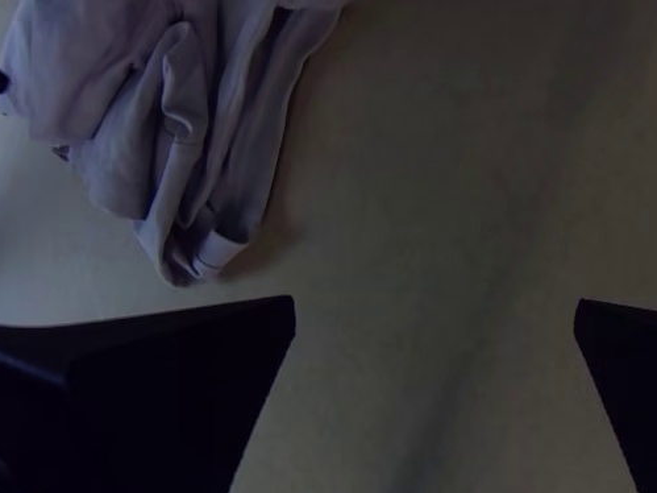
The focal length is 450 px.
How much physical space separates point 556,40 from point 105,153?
25.4 centimetres

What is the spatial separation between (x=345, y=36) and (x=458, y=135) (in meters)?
0.086

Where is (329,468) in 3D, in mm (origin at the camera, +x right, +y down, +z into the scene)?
(-6, 134, 253)

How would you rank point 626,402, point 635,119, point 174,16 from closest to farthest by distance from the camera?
point 626,402
point 635,119
point 174,16

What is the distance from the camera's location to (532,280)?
203mm

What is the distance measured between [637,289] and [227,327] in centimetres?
19.5

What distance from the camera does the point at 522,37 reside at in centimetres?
19.7

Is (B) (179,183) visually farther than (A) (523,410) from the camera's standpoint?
Yes

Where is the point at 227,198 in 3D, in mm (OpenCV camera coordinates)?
(-60, -27, 261)

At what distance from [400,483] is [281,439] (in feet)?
0.250

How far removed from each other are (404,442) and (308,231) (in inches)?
5.02

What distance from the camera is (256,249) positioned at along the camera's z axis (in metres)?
0.259

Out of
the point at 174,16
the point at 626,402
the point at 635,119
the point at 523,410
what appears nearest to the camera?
the point at 626,402

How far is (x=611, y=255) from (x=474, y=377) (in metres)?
0.093

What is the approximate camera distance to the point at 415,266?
0.737ft

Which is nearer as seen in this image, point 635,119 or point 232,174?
point 635,119

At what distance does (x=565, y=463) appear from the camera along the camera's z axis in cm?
20.1

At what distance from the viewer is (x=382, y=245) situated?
23.1 centimetres

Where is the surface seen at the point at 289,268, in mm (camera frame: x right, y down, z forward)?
(-22, 12, 251)

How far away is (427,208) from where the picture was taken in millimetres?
221

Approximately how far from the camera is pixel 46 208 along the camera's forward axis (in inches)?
13.56

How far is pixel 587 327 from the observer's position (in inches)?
3.42

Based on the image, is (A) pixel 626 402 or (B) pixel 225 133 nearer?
(A) pixel 626 402
